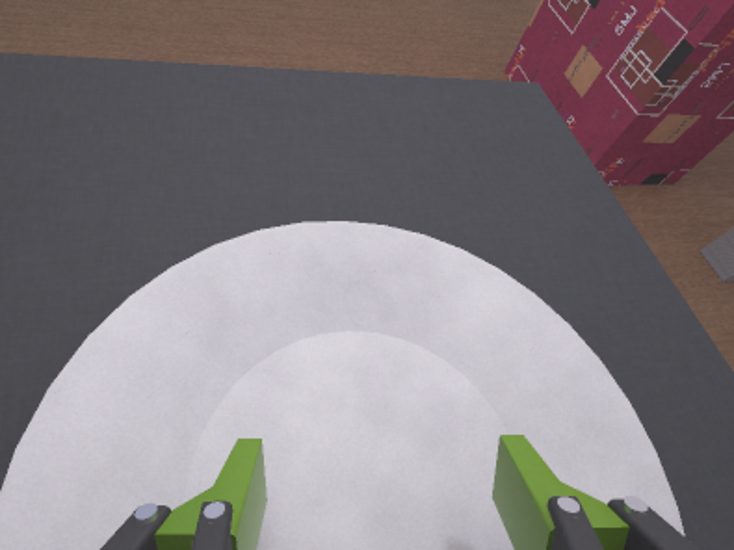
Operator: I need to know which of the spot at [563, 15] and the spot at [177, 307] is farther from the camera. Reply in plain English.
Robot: I think the spot at [563, 15].
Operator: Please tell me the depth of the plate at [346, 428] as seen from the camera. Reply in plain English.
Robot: Approximately 15.5 cm.
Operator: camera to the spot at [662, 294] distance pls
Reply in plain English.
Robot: 23.7 cm from the camera.
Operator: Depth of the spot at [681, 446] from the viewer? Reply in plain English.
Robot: Approximately 18.7 cm.
